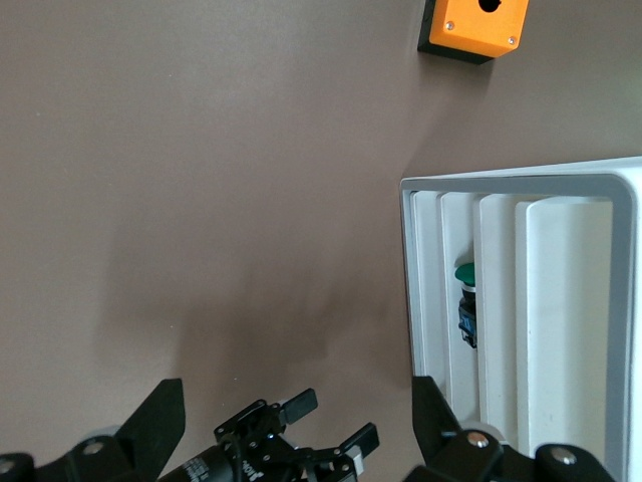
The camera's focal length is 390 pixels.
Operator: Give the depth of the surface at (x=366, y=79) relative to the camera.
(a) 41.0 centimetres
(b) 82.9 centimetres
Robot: (a) 41.0 centimetres
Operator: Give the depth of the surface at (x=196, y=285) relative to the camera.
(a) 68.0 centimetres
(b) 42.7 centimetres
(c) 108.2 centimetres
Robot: (b) 42.7 centimetres
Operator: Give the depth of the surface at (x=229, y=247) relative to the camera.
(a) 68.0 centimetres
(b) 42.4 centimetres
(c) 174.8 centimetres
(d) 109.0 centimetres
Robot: (b) 42.4 centimetres
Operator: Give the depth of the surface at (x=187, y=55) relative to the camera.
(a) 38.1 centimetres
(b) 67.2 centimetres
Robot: (a) 38.1 centimetres
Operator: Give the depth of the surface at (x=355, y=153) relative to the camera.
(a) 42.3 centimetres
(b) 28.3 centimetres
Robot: (a) 42.3 centimetres
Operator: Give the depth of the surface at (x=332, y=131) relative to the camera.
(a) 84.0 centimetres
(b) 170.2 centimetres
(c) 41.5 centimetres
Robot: (c) 41.5 centimetres
